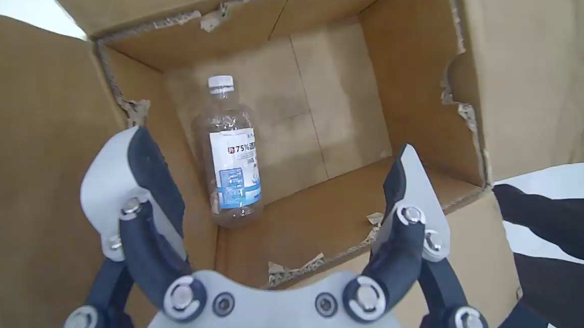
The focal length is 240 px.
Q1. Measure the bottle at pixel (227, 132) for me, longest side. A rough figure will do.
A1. Roughly 184 mm.

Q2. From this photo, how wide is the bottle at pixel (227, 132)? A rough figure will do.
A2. I'd estimate 64 mm.

